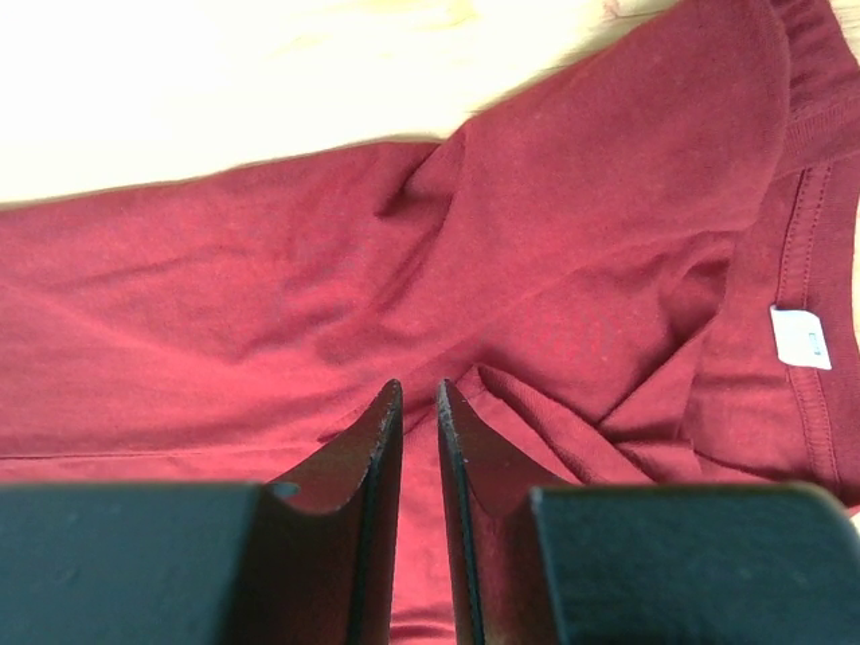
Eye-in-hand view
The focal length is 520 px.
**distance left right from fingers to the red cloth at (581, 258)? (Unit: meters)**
Laterally, the red cloth at (581, 258) lies away from the gripper tips by 0.063 m right.

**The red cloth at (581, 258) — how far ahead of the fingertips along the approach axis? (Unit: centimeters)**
Only counting the approach direction, the red cloth at (581, 258) is forward of the fingertip plane by 7.1 cm.

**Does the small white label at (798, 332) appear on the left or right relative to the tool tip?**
Relative to my fingers, the small white label at (798, 332) is on my right.

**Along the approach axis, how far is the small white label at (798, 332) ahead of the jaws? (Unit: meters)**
The axial distance from the jaws to the small white label at (798, 332) is 0.052 m.

